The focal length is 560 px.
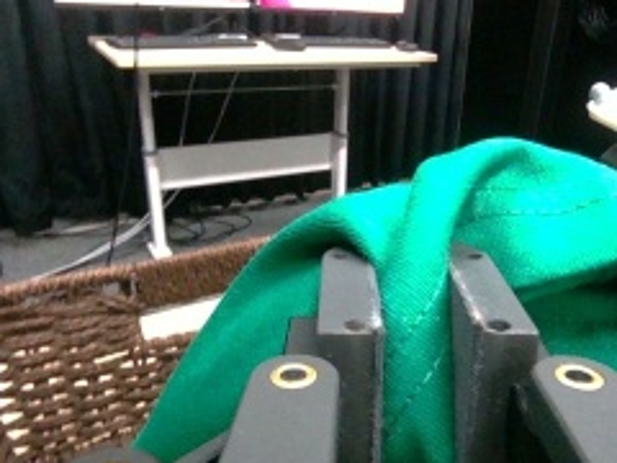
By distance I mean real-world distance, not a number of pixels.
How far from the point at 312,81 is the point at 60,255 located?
1.188m

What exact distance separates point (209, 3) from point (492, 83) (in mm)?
970

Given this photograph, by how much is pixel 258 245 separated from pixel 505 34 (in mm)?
1548

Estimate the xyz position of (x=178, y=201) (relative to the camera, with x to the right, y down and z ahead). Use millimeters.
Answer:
(-546, -124, 2430)

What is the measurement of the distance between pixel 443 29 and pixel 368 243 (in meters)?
2.821

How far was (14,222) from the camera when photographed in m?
2.178

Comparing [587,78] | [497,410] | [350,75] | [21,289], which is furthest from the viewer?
[350,75]

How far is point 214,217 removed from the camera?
98.03 inches

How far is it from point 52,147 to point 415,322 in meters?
2.321

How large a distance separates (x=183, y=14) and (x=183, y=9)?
0.097 metres

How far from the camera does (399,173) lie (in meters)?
2.920

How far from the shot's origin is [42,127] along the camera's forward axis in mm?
2123

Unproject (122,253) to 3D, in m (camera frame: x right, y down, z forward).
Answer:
(-0.692, 0.083, 2.145)

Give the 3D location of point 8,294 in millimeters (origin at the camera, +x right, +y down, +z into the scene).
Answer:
(-151, 32, 293)

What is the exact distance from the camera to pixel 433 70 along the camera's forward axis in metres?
2.724

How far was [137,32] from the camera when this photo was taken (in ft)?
5.841

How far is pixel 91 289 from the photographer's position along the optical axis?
311mm

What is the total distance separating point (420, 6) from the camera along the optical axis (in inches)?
100.85

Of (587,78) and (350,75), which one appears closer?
(587,78)

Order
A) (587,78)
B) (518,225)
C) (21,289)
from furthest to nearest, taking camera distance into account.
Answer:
(587,78), (21,289), (518,225)

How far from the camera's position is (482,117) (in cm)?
171.1

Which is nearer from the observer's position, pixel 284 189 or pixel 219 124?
pixel 219 124

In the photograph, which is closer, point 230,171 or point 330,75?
point 230,171
